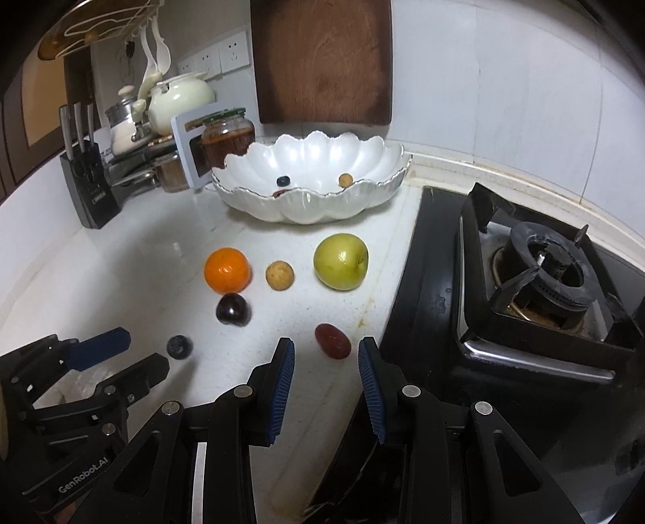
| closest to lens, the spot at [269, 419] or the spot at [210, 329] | the spot at [269, 419] |
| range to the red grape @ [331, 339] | 6.8 in |
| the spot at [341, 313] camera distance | 8.1 in |
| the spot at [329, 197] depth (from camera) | 9.2 in |
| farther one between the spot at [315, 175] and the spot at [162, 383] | the spot at [315, 175] |
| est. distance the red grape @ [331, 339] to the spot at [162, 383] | 5.8 in |
